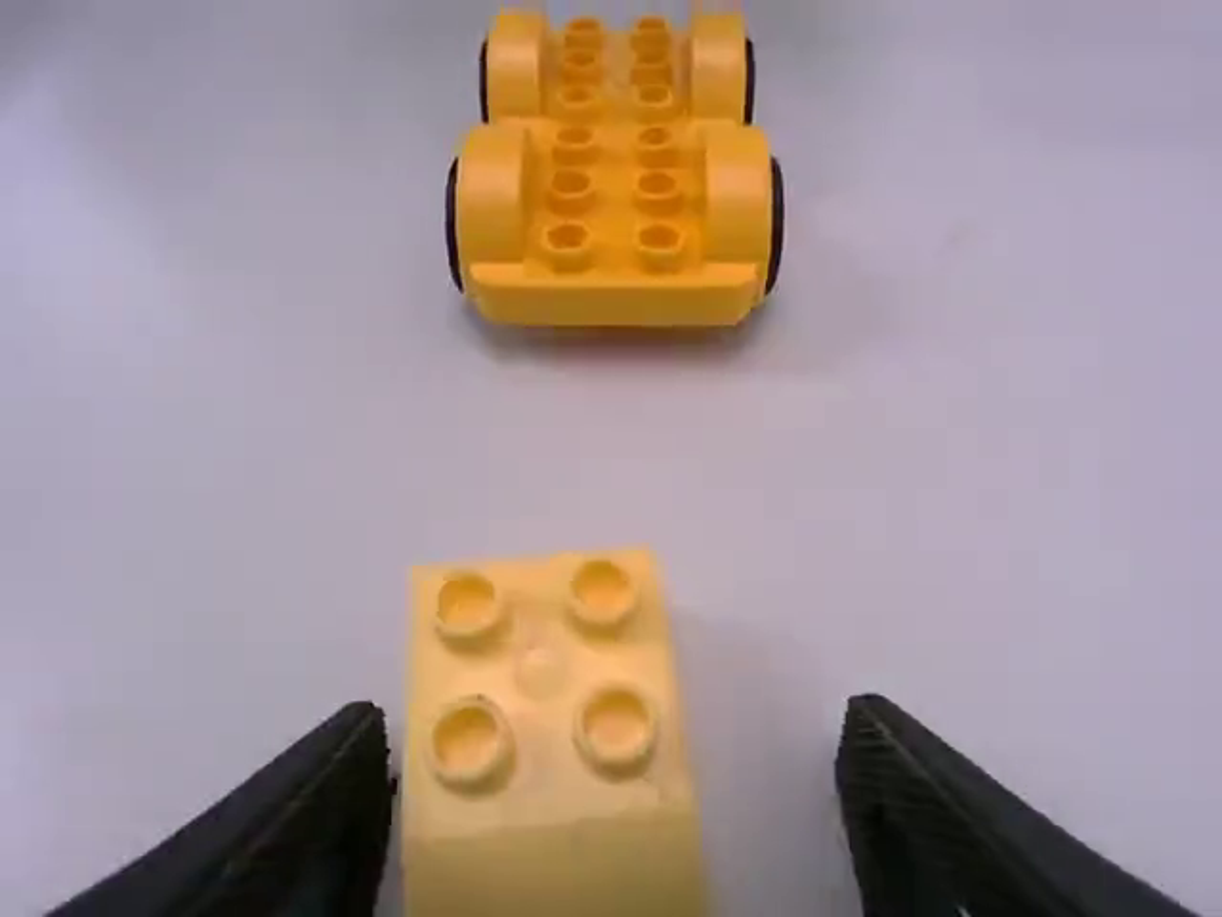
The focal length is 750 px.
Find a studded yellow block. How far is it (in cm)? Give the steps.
Position in the image: (548, 793)
Endpoints: (407, 733), (682, 733)
Size in pixels = 682 − 407 = 275 px
Actual size ≈ 3.1 cm
Distance = focal length × actual size / size in pixels = 750 × 3.1 / 275 = 8.5 cm
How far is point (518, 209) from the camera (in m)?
0.130
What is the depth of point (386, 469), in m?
0.132
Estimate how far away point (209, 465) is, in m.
0.133
